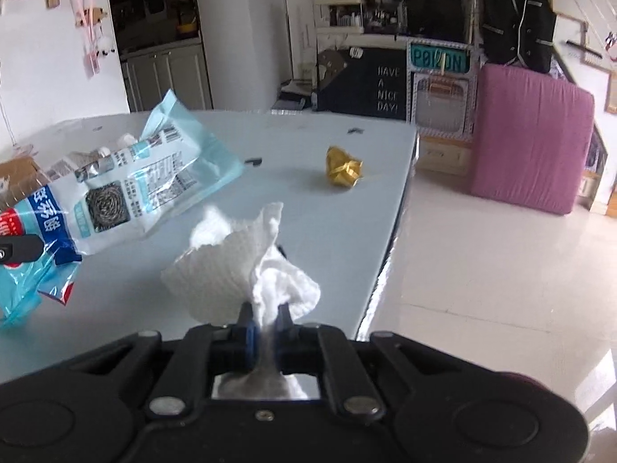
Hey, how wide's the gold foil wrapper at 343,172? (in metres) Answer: 0.043
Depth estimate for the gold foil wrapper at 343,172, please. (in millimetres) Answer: 364
